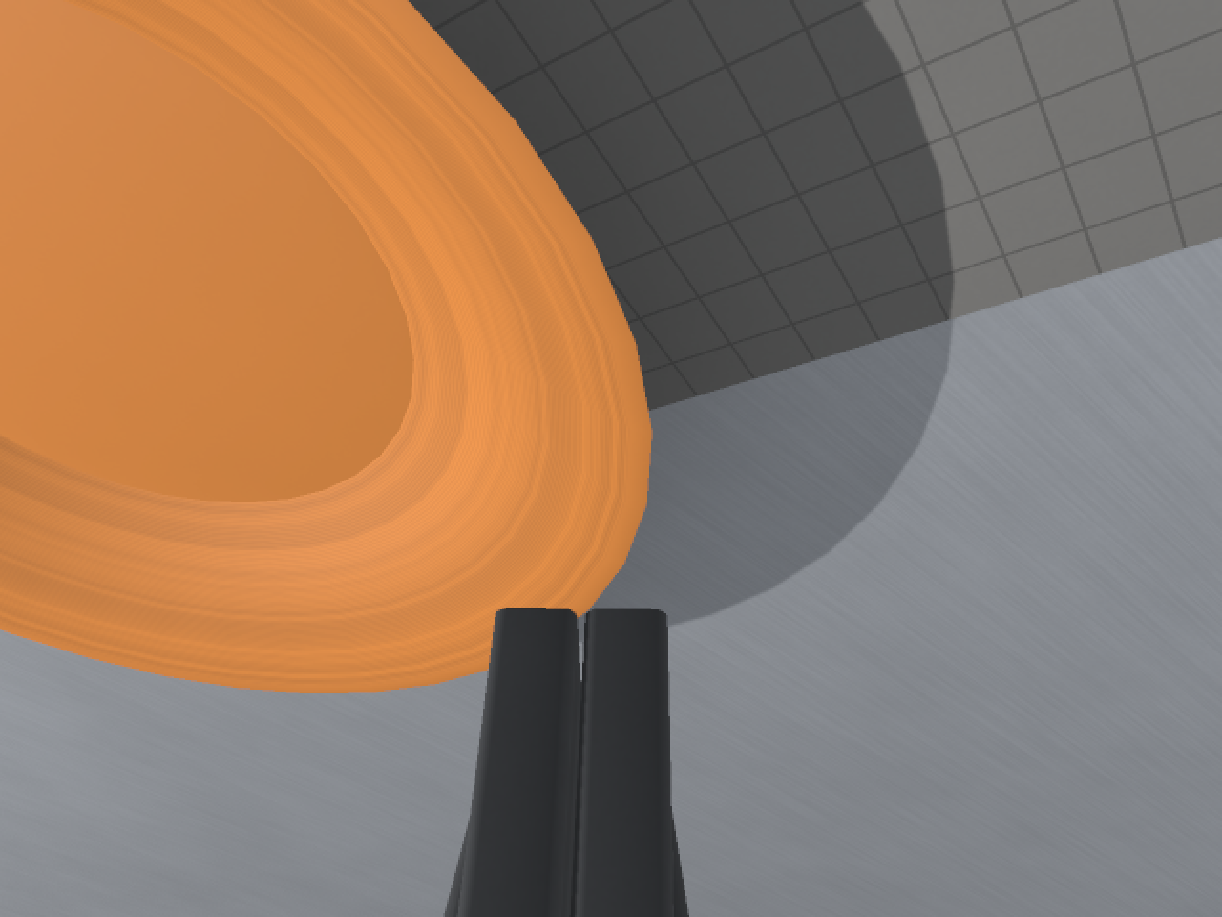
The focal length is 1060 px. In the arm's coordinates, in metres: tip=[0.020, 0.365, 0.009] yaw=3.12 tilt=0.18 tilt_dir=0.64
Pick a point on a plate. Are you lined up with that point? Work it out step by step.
Plate: pixel (293, 350)
Where the gripper would land: (627, 441)
Error right in the image ≈ -0.056 m
Error up in the image ≈ -0.009 m (measured in the arm's xy plane; from this camera angle, the point appears above the landing spot)
Image right, in the arm's axes = (cos(yaw), sin(yaw)) = (cos(3.12), sin(3.12)) = (-1.000, 0.022)
Image up, in the arm's axes = (-sin(yaw), cos(yaw)) = (-0.022, -1.000)
Move = error right · image right + error up · image up = -0.056 · (-1.000, 0.022) + (-0.009) · (-0.022, -1.000) = (0.056, 0.008) m
Goal = tip + move = (0.020, 0.365) + (0.056, 0.008) = (0.076, 0.373) m
Distance to move = √(0.056² + 0.008²) = 0.057 m
Lined up (within 0.02 m)? 0.057 ≥ 0.02, so no
